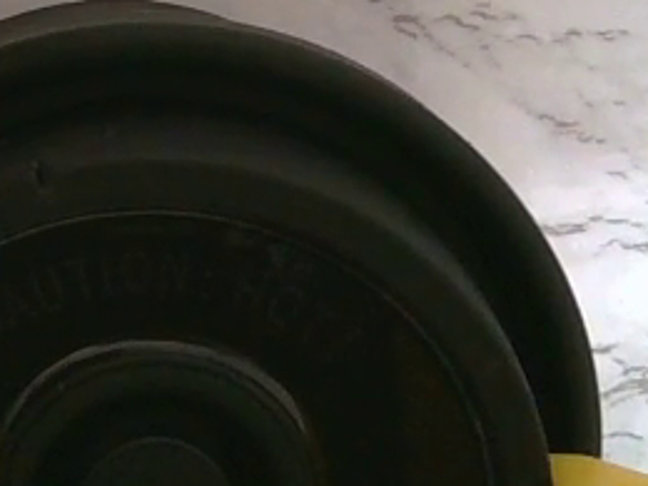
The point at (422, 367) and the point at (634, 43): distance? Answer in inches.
3.5 inches
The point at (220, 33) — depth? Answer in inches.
3.4 inches
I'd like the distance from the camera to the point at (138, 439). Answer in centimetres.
8.0 centimetres
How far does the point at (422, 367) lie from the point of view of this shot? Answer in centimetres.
8.5 centimetres
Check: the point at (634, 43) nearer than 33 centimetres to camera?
Yes
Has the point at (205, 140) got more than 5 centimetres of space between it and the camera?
Yes
